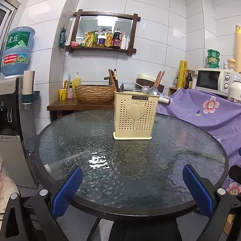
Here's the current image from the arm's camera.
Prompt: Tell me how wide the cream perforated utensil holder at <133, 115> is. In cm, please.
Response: roughly 13.2 cm

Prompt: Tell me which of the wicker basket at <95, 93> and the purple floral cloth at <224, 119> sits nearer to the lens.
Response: the purple floral cloth

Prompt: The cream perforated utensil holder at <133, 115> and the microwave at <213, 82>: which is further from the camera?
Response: the microwave

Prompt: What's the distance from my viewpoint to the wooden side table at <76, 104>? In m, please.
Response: roughly 0.892 m

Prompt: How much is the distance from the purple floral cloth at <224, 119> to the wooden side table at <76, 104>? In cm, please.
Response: roughly 109.6 cm

